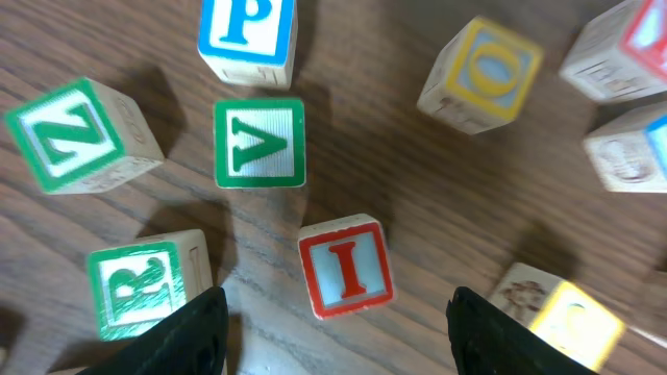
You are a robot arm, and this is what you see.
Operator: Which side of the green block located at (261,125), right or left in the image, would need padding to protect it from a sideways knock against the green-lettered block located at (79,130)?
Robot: left
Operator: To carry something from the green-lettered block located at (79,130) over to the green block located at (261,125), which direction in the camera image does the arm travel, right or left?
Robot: right
